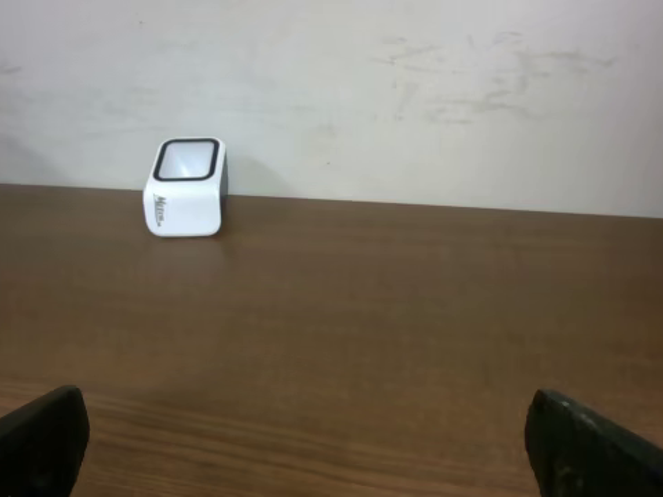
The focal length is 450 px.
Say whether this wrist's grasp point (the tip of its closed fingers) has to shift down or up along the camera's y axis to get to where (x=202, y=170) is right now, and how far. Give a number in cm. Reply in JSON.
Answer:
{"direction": "up", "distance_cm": 12.9}

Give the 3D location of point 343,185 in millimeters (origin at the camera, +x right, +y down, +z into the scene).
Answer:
(15, -87, 625)

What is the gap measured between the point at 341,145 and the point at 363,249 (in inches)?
6.42

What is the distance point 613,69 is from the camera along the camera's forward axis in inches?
20.46

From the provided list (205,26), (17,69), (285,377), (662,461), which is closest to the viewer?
(662,461)

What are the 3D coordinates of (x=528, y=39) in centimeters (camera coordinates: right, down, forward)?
(22.0, -23.5, 51.4)

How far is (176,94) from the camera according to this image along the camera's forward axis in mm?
590

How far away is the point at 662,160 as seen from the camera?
562mm

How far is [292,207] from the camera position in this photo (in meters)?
0.61

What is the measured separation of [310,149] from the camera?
23.86 inches

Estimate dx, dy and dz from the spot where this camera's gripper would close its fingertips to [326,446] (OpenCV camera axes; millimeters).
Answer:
(3, 92, 190)

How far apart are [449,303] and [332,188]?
26.9cm

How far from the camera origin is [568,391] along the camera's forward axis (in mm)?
333

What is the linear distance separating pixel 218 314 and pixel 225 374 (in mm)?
79

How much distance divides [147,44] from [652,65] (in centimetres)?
59.9

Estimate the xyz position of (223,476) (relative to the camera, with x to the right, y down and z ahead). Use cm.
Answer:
(-6.5, 13.7, 26.4)

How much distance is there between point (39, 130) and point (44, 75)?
8.6 centimetres

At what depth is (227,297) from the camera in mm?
428

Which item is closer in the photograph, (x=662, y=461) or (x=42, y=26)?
(x=662, y=461)

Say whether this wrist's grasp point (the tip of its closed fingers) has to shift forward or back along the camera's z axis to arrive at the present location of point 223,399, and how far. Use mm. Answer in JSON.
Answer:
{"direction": "forward", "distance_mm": 222}

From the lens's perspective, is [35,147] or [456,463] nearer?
[456,463]

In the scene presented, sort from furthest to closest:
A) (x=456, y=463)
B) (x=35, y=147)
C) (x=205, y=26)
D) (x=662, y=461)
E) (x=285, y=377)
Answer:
1. (x=35, y=147)
2. (x=205, y=26)
3. (x=285, y=377)
4. (x=456, y=463)
5. (x=662, y=461)

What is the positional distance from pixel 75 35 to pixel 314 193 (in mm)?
381

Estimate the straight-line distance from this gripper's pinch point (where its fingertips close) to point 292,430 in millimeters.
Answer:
220

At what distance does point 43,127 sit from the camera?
0.64 m

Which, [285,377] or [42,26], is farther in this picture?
[42,26]

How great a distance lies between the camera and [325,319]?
400mm
